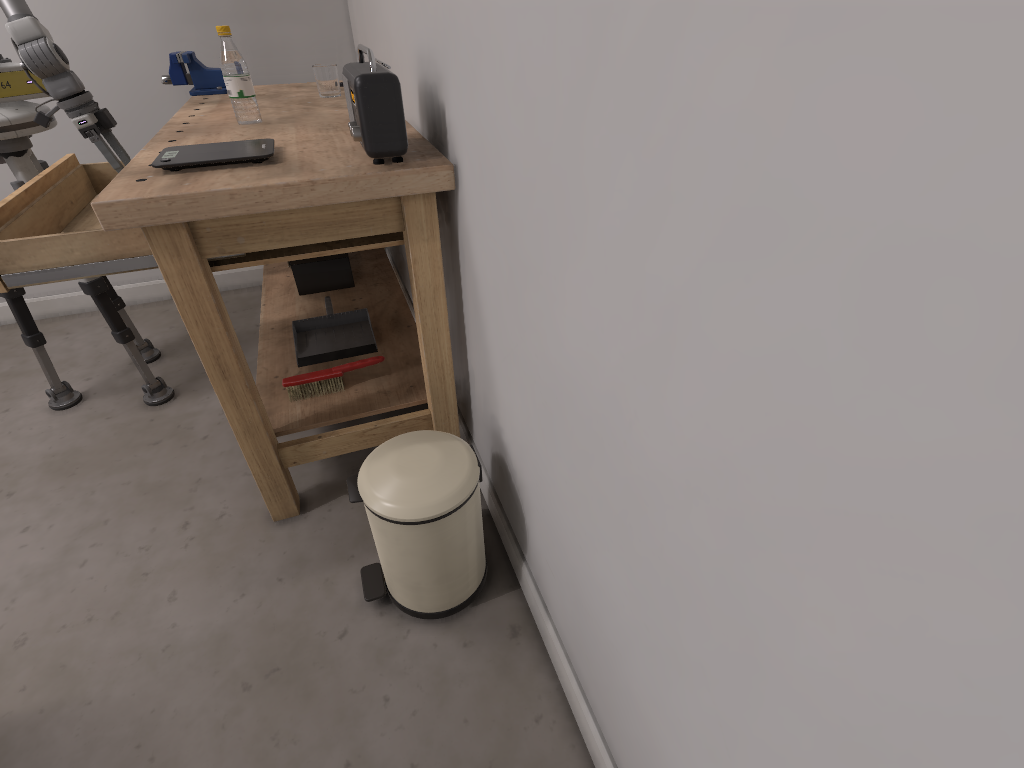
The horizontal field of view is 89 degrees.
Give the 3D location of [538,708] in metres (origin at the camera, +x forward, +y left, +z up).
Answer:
(1.036, -0.053, -0.648)

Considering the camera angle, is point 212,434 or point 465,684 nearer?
point 465,684

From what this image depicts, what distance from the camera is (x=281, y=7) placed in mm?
2056

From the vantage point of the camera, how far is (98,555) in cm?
134.2

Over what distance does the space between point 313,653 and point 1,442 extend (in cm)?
141.9

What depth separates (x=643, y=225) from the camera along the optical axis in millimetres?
454

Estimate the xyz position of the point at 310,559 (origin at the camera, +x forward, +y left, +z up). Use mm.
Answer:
(1322, 513, -447)

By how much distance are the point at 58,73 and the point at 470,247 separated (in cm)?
93.6

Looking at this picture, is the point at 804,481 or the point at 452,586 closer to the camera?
the point at 804,481

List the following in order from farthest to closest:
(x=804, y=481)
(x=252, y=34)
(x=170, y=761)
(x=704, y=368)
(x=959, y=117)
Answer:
(x=252, y=34), (x=170, y=761), (x=704, y=368), (x=804, y=481), (x=959, y=117)

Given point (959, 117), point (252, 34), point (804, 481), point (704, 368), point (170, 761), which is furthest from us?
point (252, 34)

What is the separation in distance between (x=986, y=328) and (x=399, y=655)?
3.863 feet

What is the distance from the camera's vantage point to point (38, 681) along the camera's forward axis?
3.587 ft

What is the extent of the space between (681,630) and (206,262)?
1065mm

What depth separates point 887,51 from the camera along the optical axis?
0.781ft

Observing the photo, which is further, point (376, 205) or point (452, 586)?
point (452, 586)

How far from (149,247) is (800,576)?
1.203m

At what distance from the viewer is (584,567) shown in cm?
81.0

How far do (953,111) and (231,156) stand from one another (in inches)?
44.90

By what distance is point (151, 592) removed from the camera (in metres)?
1.255

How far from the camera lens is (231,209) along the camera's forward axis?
930 millimetres

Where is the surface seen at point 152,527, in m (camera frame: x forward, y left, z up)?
(1.411, 0.978, -0.390)

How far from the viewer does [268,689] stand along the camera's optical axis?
42.24 inches
